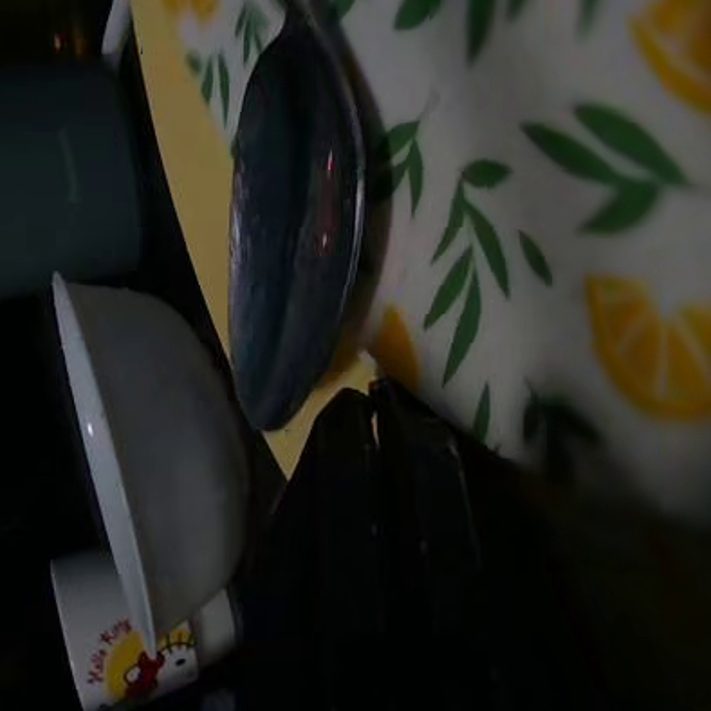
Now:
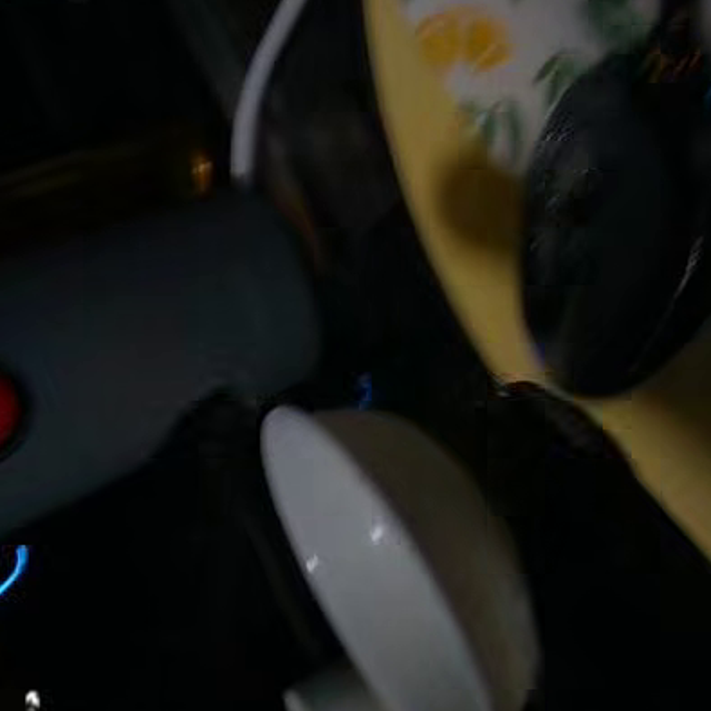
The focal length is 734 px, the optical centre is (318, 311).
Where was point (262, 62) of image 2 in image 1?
out of view
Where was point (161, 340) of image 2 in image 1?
out of view
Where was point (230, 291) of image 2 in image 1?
[51, 150]
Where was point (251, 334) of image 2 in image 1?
[67, 200]
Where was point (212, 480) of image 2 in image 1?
on the gripper
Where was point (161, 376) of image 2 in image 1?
out of view
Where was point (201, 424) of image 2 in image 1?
on the gripper
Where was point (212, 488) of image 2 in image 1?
on the gripper
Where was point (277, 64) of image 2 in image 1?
out of view
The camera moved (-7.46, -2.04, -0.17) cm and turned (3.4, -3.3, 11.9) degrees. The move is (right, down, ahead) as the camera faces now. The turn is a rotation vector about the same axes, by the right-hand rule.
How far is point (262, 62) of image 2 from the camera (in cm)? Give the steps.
Match in image 1: out of view, so can't triangulate
Estimated depth: about 39.2 cm
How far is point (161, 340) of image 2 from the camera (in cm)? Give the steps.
Match in image 1: out of view, so can't triangulate
Estimated depth: about 34.5 cm
